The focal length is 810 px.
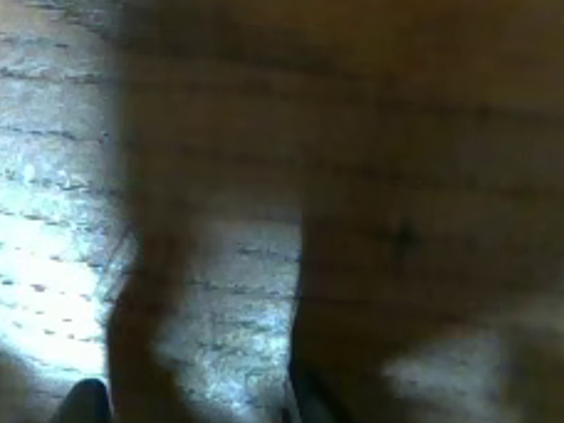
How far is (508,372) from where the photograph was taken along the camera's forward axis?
9.9cm

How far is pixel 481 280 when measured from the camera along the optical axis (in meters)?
0.094

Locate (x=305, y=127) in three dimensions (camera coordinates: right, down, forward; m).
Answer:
(0.002, -0.009, 0.086)

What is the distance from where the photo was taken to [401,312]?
96 mm

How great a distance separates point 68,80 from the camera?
0.084 meters

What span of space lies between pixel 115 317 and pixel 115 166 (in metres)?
0.020

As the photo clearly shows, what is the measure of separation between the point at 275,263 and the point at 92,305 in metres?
0.023

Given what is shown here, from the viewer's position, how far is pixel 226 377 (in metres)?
0.101

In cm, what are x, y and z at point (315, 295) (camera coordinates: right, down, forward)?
(0.3, 1.0, 9.5)

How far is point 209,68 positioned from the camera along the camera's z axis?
0.275 ft

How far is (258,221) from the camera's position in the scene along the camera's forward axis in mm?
91

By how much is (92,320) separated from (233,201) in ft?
0.079

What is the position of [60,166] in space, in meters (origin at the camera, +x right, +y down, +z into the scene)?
(-0.025, -0.005, 0.089)

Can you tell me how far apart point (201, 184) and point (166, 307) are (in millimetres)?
17

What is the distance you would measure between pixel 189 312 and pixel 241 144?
22 mm

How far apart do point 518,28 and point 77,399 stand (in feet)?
0.196

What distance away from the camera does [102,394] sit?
8.9cm

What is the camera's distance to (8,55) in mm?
83
